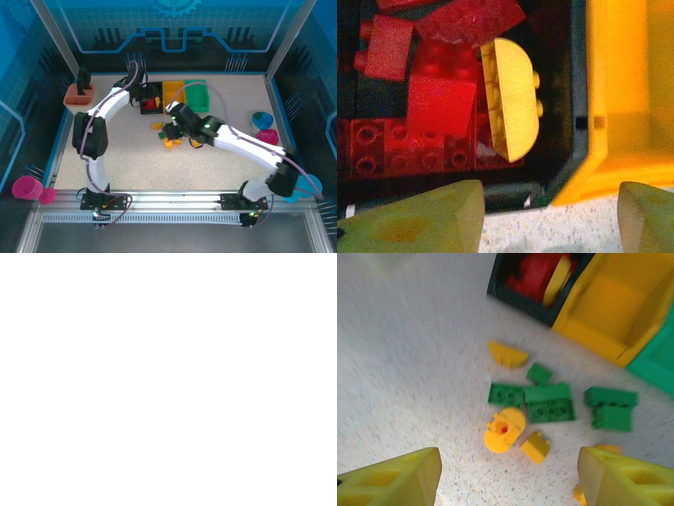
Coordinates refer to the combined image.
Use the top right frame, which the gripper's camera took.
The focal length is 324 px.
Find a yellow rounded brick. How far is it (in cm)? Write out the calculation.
Position in the image: (508, 97)
Edge pixels: (506, 39), (521, 157)
Apparent span = √((521 - 506)² + (157 - 39)²) = 119 px
Physical span ≈ 6.2 cm
Depth = focal length × physical span / apparent span = 324 × 6.2 / 119 = 16.9 cm
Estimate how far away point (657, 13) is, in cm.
26.9
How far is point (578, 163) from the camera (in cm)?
16.4
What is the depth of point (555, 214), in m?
0.238
